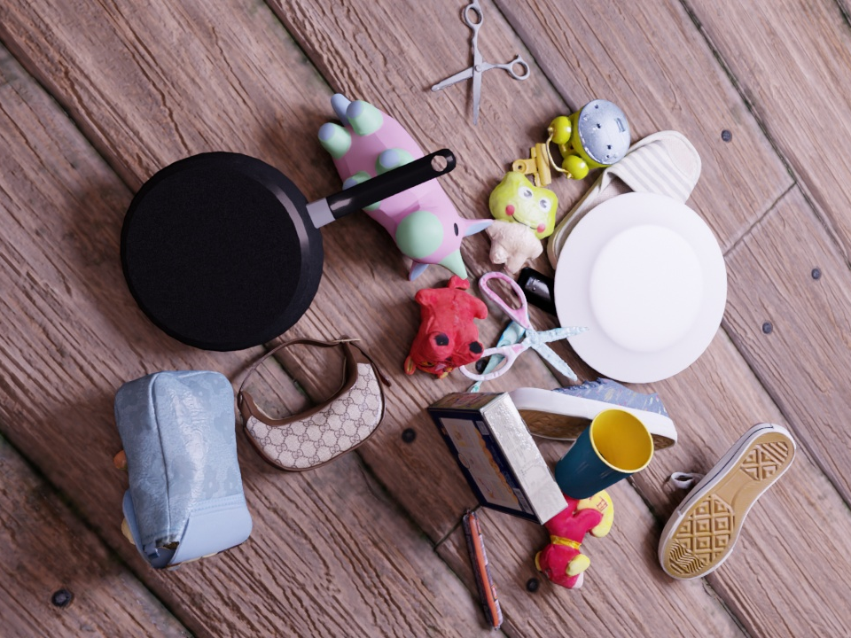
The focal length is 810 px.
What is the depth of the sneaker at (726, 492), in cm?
106.5
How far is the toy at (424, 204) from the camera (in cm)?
90.7
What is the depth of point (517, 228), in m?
0.974
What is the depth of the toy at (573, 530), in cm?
99.6
